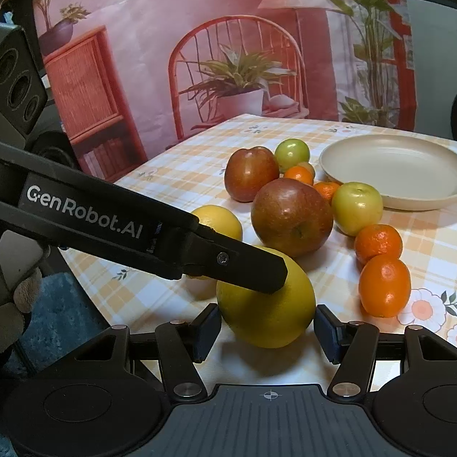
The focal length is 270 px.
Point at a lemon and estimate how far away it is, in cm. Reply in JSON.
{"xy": [264, 320], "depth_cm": 12.4}
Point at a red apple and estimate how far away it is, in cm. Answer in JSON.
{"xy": [253, 168], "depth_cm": 28.0}
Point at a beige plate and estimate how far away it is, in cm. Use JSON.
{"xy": [415, 173], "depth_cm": 29.6}
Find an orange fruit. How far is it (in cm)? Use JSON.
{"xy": [385, 277], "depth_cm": 15.6}
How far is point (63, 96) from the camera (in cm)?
49.6
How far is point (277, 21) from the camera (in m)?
0.58
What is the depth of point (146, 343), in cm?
8.7
